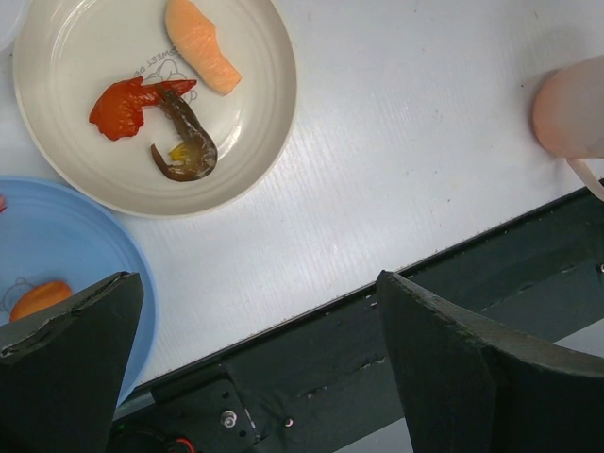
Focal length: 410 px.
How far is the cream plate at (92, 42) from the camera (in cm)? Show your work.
Physical size ≈ 19.4 cm
Opposite edges: (21, 108), (294, 108)
Apparent size = 294 − 21 = 273 px
Distance from the camera = focal length × physical size ÷ apparent size = 410 × 19.4 ÷ 273 = 29.1 cm
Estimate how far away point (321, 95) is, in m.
0.337
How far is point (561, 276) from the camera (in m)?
0.401
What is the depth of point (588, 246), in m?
0.403
